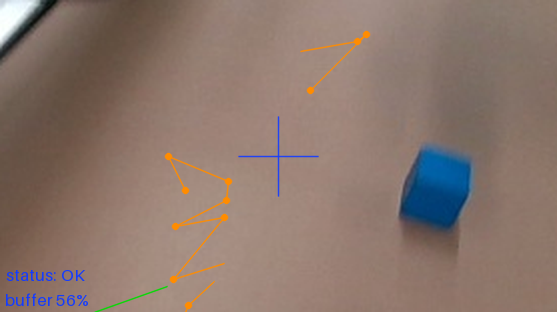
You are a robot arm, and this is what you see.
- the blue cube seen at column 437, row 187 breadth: 5.6 cm.
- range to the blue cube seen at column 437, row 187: 71.1 cm.
